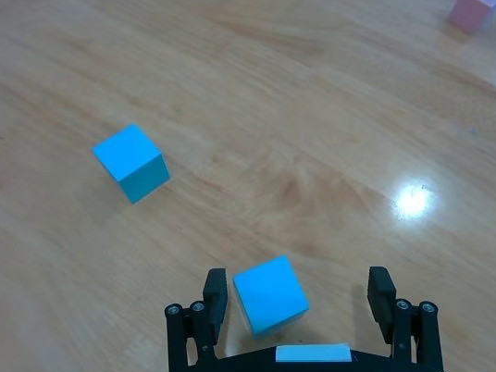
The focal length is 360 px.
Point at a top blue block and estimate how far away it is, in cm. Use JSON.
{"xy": [126, 151], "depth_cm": 21.6}
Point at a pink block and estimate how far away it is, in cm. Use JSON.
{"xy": [479, 0], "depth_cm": 31.4}
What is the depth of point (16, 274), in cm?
20.6
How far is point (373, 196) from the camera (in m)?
0.247
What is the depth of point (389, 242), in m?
0.232
